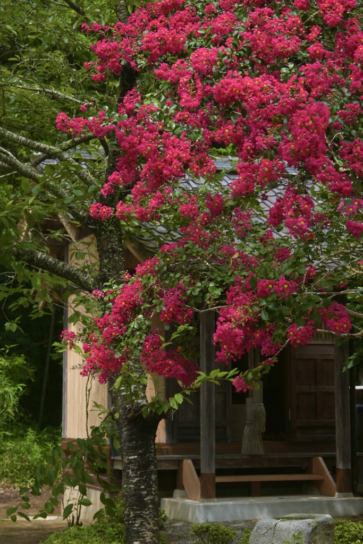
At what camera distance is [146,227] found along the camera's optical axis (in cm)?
938

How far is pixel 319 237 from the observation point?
573 centimetres

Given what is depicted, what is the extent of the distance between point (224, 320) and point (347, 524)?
12.2 feet

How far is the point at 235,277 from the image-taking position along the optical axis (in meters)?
5.82

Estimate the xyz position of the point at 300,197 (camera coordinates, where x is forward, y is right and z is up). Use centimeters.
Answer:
(488, 76, 48)

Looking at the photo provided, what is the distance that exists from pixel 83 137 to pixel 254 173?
424cm

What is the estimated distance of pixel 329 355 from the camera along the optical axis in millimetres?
12789

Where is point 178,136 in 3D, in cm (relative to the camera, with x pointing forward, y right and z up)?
(576, -2, 102)

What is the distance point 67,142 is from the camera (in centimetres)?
892

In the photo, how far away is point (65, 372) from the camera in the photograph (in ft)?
46.2

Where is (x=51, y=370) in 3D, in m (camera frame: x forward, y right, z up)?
(21.94, -3.72, -2.83)

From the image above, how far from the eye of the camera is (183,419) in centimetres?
1111

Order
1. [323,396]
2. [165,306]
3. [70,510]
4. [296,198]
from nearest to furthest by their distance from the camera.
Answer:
1. [296,198]
2. [165,306]
3. [70,510]
4. [323,396]

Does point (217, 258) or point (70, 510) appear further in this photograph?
point (70, 510)

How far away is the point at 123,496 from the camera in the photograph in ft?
31.8

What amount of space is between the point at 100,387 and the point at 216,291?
20.5ft

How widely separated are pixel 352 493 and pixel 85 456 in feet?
12.7

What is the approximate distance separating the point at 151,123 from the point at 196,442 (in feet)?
21.1

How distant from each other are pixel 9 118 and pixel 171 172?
6.89 m

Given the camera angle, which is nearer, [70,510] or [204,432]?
[70,510]

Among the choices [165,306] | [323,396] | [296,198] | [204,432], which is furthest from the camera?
[323,396]

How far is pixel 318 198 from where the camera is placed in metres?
6.32

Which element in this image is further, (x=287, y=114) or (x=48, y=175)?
(x=48, y=175)
